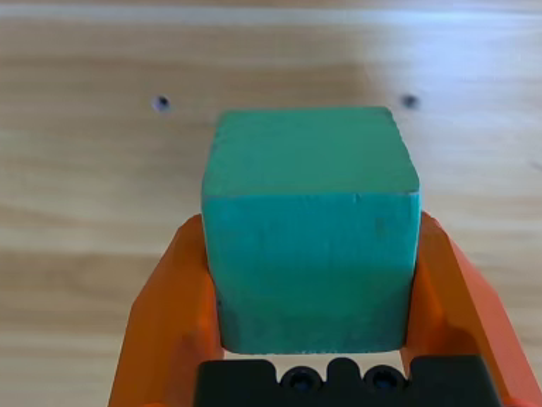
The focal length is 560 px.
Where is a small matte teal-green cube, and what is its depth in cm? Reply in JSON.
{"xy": [309, 225], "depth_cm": 10.5}
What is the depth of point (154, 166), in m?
0.163
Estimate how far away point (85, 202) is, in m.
0.171
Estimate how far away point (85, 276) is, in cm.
18.6
